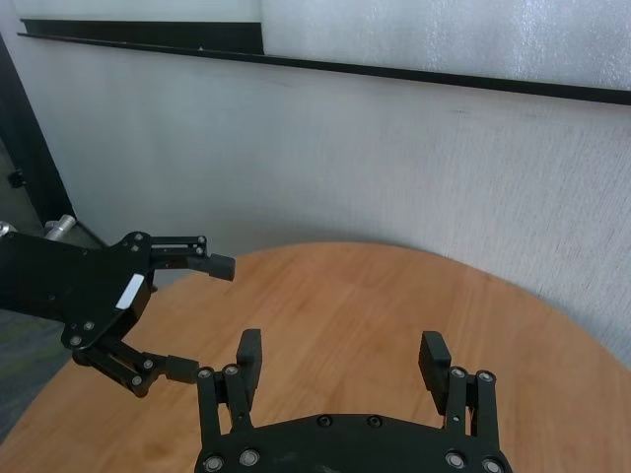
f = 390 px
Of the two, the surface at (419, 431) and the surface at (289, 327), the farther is the surface at (289, 327).
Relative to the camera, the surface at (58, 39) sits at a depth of 123 centimetres.
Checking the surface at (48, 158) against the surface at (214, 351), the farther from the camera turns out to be the surface at (48, 158).
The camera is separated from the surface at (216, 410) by 12 centimetres.
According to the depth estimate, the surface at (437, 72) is 44 centimetres from the camera.
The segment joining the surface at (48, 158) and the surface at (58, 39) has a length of 95 centimetres.
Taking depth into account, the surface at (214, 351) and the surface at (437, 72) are 40 centimetres apart.
